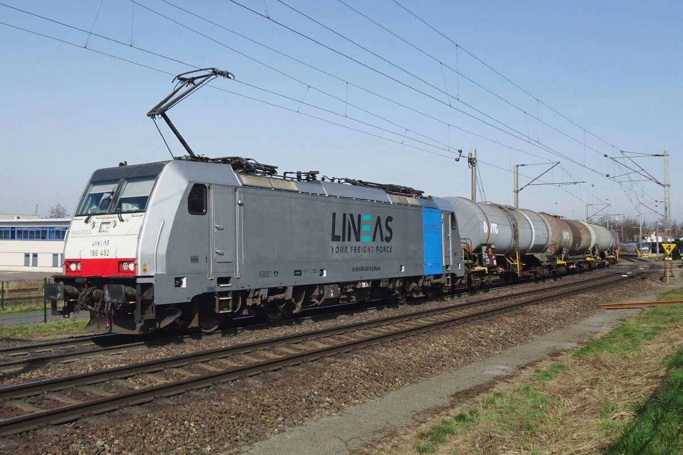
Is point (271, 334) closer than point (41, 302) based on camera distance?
Yes

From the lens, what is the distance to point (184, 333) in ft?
42.9

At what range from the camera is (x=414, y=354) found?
11.8 m

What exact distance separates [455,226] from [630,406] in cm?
1512

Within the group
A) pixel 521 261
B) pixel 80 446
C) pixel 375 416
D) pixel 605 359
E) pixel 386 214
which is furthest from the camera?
pixel 521 261

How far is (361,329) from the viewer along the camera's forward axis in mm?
13953

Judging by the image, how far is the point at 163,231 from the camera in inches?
448

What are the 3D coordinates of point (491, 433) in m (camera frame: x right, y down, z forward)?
(1.97, 2.71, 7.48)

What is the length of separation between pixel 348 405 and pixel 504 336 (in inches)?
279

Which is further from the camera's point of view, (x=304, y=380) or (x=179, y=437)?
(x=304, y=380)

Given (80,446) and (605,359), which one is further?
(605,359)

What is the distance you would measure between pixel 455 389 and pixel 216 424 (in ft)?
14.7

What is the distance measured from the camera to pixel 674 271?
4291cm

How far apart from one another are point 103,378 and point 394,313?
1029 cm

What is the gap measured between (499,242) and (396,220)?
917 cm

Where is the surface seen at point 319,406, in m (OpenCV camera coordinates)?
(-0.32, 2.65, 8.42)

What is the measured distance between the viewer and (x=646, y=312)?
1942 cm

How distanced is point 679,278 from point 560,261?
9.04 meters

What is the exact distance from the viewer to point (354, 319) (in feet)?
52.6

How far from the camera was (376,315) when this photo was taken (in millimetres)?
16953

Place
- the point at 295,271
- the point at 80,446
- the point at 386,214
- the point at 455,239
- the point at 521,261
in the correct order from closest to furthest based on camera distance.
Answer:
the point at 80,446
the point at 295,271
the point at 386,214
the point at 455,239
the point at 521,261

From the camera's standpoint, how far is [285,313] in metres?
15.2

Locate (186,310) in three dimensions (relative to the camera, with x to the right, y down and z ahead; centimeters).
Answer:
(-334, 180, 1228)
